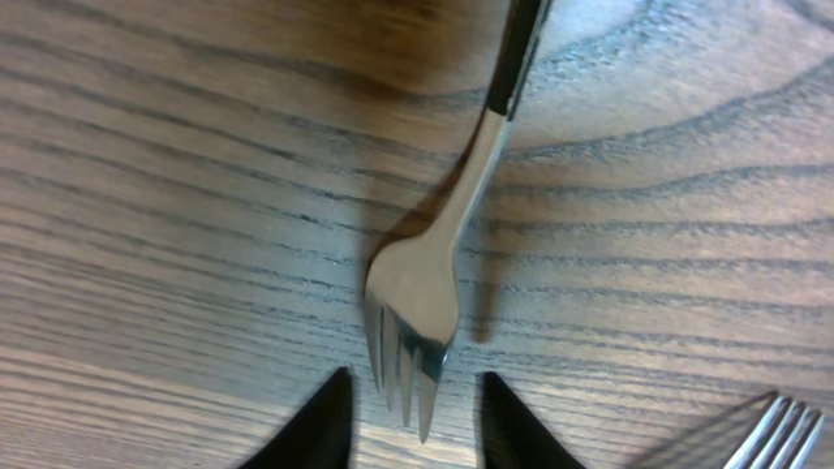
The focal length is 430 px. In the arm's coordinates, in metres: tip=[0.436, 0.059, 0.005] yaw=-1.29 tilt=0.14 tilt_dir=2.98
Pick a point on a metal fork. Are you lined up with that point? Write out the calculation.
Metal fork: pixel (779, 438)
Spot straight below the gripper: (417, 349)
Gap right in the image ≈ 0.101 m
Gap up in the image ≈ -0.031 m
Image right, in the arm's axes = (cos(yaw), sin(yaw)) = (cos(-1.29), sin(-1.29)) = (0.277, -0.961)
Image up, in the arm's axes = (-sin(yaw), cos(yaw)) = (0.961, 0.277)
Move = gap right × image right + gap up × image up = 0.101 × (0.277, -0.961) + (-0.031) × (0.961, 0.277) = (-0.002, -0.106) m
New position = tip + move = (0.436, 0.059) + (-0.002, -0.106) = (0.434, -0.047) m
Distance to move = √((-0.002)² + (-0.106)²) = 0.106 m
Lined up (within 0.02 m)? 0.106 ≥ 0.02, so no
